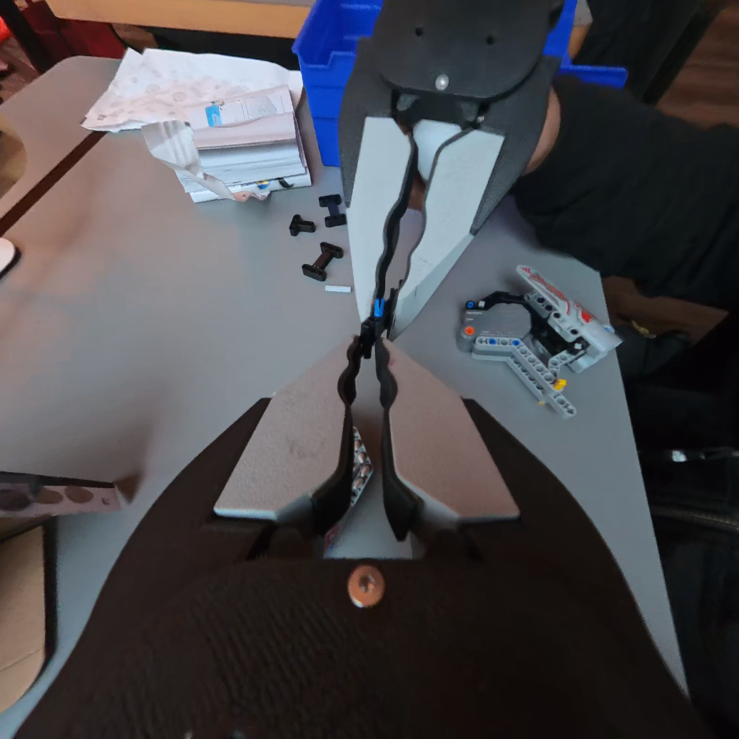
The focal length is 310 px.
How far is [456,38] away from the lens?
0.130 metres

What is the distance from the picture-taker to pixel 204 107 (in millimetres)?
371

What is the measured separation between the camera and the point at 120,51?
5.434ft

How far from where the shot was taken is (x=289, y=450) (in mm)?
78

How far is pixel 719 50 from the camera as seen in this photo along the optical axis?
7.094ft

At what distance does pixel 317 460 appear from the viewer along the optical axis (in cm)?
7.5

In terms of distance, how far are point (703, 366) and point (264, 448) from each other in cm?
41.3

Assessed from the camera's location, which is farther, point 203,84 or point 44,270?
point 203,84

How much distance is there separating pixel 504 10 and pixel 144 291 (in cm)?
30.7

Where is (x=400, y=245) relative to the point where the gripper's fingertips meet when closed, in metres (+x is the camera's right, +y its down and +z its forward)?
(0.031, -0.108, 0.155)

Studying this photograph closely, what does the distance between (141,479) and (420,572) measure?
22.7cm

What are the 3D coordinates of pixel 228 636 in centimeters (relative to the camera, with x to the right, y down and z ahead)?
(-2.0, 3.8, 4.4)

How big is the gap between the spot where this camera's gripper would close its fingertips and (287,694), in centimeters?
12.6

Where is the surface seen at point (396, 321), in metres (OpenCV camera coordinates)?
(0.014, -0.025, 0.161)

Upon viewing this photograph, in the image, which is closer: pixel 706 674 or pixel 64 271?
pixel 706 674

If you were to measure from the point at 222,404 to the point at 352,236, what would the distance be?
0.514ft

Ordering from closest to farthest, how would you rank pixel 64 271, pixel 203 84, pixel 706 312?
1. pixel 64 271
2. pixel 203 84
3. pixel 706 312

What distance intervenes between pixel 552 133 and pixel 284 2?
460 millimetres

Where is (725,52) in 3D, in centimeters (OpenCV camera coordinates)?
(247.4, -220.1, 215.3)

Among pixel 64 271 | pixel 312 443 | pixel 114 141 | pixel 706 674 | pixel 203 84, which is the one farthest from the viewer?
pixel 203 84

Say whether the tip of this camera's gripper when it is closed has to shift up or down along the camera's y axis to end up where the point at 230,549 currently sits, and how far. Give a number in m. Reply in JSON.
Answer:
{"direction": "down", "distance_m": 0.049}

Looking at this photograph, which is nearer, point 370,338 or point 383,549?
point 370,338

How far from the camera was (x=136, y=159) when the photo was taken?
0.367 m

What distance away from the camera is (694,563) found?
0.189m

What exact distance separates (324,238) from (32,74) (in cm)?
295.9

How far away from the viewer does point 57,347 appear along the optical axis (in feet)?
0.825

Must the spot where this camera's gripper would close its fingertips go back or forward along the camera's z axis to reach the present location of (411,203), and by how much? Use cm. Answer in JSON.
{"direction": "forward", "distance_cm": 5.2}
